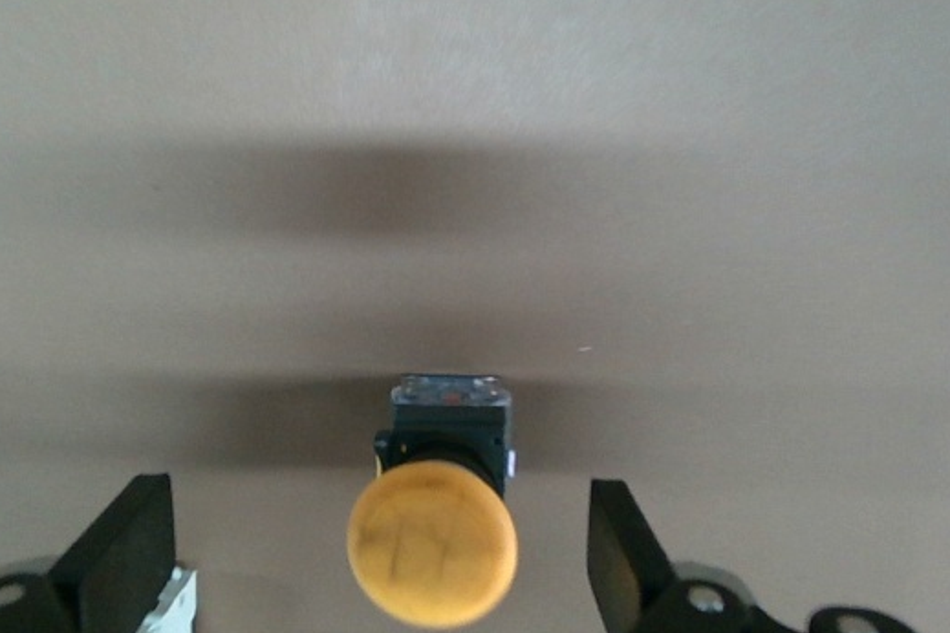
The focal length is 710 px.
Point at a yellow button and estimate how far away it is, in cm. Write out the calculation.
Pixel: (432, 531)
Opposite edges: (348, 545), (517, 545)
Apparent size = 517 − 348 = 169 px
Physical size ≈ 3.8 cm
Depth = focal length × physical size / apparent size = 710 × 3.8 / 169 = 16.0 cm
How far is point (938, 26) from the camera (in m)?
0.21
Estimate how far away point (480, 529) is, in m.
0.15
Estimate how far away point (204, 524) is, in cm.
24.3
